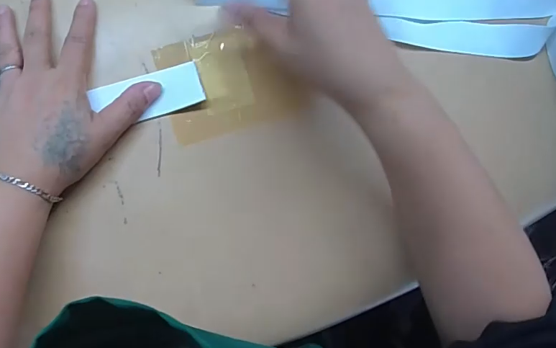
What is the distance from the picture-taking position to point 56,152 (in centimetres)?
24.0

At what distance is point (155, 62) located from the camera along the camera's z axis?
0.296 m

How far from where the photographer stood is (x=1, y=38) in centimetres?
25.7

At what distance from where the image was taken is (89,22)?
27.9cm

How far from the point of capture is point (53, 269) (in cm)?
26.6

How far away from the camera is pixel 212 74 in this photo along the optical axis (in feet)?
1.001

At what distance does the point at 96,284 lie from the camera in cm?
27.4

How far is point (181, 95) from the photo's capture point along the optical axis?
0.960 ft
